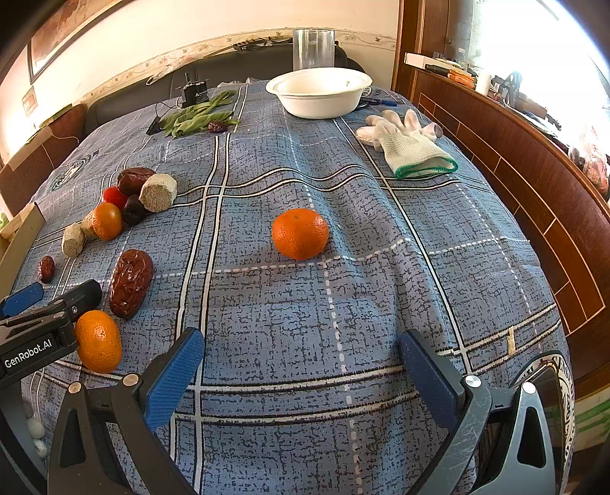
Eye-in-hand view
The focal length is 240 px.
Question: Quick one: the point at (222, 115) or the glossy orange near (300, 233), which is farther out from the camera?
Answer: Farther: the point at (222, 115)

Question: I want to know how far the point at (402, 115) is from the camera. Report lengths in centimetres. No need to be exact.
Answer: Close to 28 cm.

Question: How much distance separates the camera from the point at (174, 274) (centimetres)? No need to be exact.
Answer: Roughly 13 cm from the viewpoint.

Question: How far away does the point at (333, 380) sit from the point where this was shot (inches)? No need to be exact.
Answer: That's 4 in.

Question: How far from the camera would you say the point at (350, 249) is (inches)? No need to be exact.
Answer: The point at (350, 249) sits about 6 in away.

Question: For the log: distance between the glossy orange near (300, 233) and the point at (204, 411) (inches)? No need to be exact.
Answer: 4 in or so.

